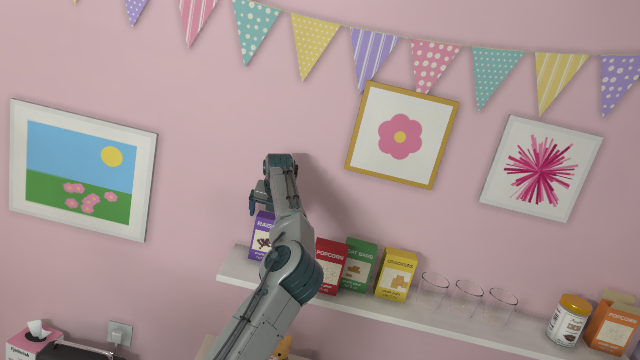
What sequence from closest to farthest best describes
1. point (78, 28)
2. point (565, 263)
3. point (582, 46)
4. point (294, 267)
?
point (294, 267), point (582, 46), point (78, 28), point (565, 263)

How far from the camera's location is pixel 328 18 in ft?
3.854

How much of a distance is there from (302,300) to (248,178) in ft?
1.932

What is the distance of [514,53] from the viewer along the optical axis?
1.158m

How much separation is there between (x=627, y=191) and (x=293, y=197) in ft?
3.185

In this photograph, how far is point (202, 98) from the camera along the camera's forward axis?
1.263 m

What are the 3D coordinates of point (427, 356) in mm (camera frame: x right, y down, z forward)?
(354, 582, 1461)

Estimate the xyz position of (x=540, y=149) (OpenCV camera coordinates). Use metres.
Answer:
(0.606, -0.084, 1.218)

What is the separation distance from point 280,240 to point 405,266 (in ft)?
1.665

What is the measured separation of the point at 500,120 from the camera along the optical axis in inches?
48.03

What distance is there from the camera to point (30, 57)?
4.148 ft

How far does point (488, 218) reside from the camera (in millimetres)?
1306

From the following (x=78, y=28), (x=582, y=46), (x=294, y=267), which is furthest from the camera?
(x=78, y=28)

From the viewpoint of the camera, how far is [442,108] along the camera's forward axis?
3.955 ft

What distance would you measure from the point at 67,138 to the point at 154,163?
0.863 feet

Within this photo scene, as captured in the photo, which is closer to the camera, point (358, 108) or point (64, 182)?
point (358, 108)

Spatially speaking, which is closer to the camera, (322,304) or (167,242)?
(322,304)

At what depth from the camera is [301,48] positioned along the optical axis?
1.191 m

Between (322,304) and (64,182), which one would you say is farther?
(64,182)

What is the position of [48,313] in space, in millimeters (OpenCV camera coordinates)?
(-932, 458, 1522)

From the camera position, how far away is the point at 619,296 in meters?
1.284

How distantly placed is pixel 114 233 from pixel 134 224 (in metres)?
0.077

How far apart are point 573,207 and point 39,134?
157.6 cm
